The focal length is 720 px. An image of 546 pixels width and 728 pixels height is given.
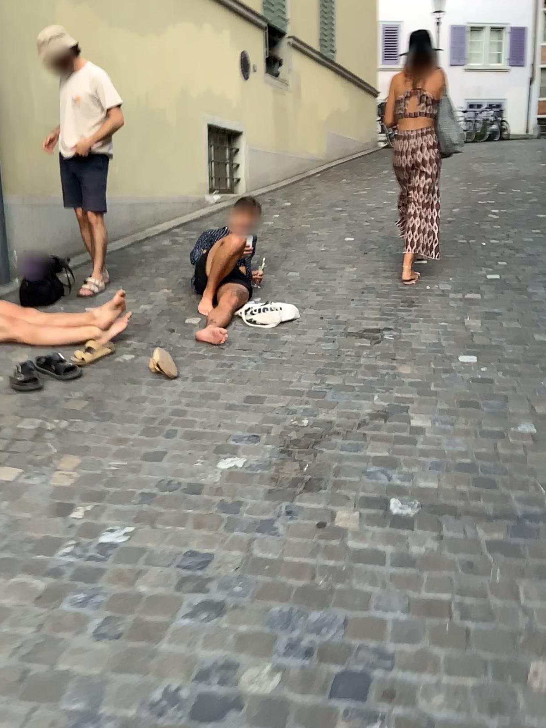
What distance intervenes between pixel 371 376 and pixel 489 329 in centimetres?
100

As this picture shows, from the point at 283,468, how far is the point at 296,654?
0.93 meters

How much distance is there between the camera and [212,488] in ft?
8.10

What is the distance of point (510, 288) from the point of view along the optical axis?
15.6ft

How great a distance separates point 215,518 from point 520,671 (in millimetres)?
1005

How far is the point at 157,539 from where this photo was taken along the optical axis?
2192 millimetres

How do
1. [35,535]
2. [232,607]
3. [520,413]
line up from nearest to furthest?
[232,607] → [35,535] → [520,413]

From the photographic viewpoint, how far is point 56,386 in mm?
3344

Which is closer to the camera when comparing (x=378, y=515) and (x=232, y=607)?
(x=232, y=607)

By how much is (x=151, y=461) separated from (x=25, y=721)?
1.17m

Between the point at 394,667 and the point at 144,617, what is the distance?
647mm

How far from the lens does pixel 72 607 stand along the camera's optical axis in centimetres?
191

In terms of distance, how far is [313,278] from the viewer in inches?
192

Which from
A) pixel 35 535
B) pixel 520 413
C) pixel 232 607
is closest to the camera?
pixel 232 607

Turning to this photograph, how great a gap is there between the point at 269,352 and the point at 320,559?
1790mm

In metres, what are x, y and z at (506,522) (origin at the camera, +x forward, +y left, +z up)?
(2.26, -0.74, -0.50)

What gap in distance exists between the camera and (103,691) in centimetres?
163

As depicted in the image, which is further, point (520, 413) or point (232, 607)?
point (520, 413)

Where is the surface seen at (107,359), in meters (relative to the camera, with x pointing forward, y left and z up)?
(3.71, 0.85, 0.02)

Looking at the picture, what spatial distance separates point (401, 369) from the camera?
349 centimetres

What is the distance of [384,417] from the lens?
3001 millimetres

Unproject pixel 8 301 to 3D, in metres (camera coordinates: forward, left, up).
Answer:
(4.28, 1.57, 0.37)
